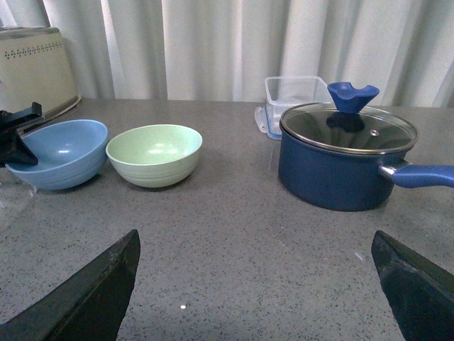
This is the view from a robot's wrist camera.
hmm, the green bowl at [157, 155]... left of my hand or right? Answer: The lateral correction needed for the green bowl at [157, 155] is to the left.
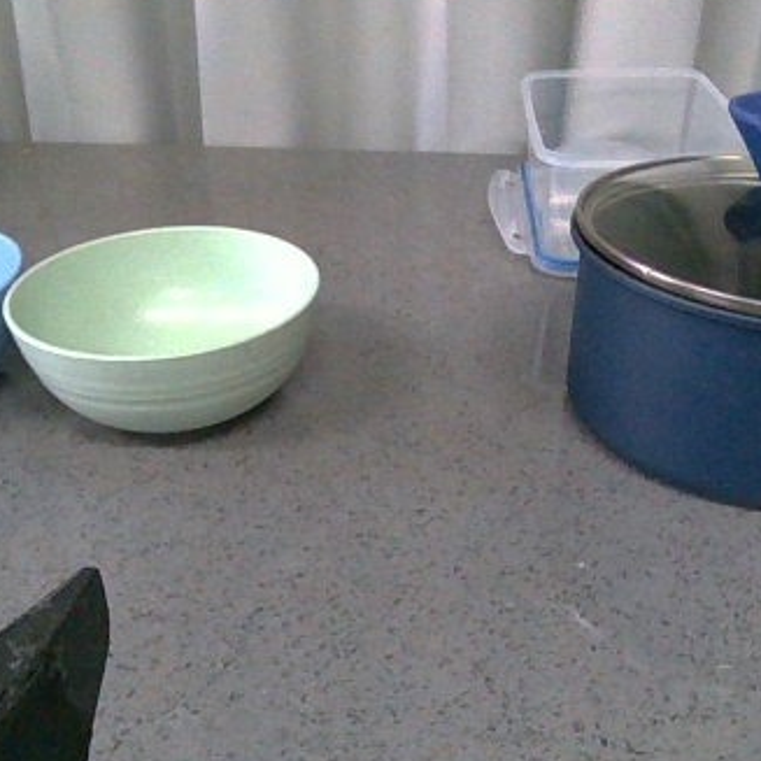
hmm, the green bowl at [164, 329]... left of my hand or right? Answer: The lateral correction needed for the green bowl at [164, 329] is to the left.
